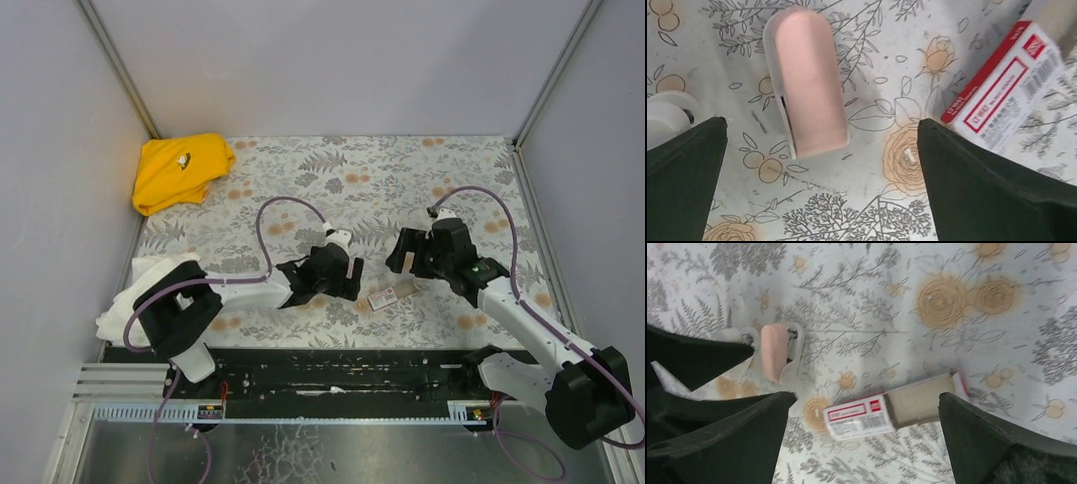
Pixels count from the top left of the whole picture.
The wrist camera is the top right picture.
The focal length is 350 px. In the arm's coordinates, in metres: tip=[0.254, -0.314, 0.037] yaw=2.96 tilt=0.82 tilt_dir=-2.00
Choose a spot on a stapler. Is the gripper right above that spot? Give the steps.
Stapler: pixel (805, 83)
Spot straight below the gripper: (819, 125)
Offset right in the image ≈ -0.009 m
Offset up in the image ≈ 0.020 m
Image right, in the arm's axes = (cos(yaw), sin(yaw)) = (cos(2.96), sin(2.96)) = (-0.984, 0.181)
Image up, in the arm's axes = (-sin(yaw), cos(yaw)) = (-0.181, -0.984)
Move = offset right × image right + offset up × image up = -0.009 × (-0.984, 0.181) + 0.020 × (-0.181, -0.984) = (0.005, -0.021) m
Goal = tip + move = (0.254, -0.314) + (0.005, -0.021) = (0.259, -0.335) m
Length of the move = √(0.005² + (-0.021)²) = 0.022 m
Lined up (within 0.02 m)? 0.022 ≥ 0.02, so no
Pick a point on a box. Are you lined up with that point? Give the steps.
Box: pixel (1003, 86)
Spot straight below the gripper: (819, 125)
Offset right in the image ≈ 0.095 m
Offset up in the image ≈ 0.014 m
Image right, in the arm's axes = (cos(yaw), sin(yaw)) = (cos(2.96), sin(2.96)) = (-0.984, 0.181)
Image up, in the arm's axes = (-sin(yaw), cos(yaw)) = (-0.181, -0.984)
Move = offset right × image right + offset up × image up = 0.095 × (-0.984, 0.181) + 0.014 × (-0.181, -0.984) = (-0.096, 0.003) m
Goal = tip + move = (0.254, -0.314) + (-0.096, 0.003) = (0.158, -0.311) m
Length of the move = √((-0.096)² + 0.003²) = 0.096 m
Lined up (within 0.02 m)? 0.096 ≥ 0.02, so no
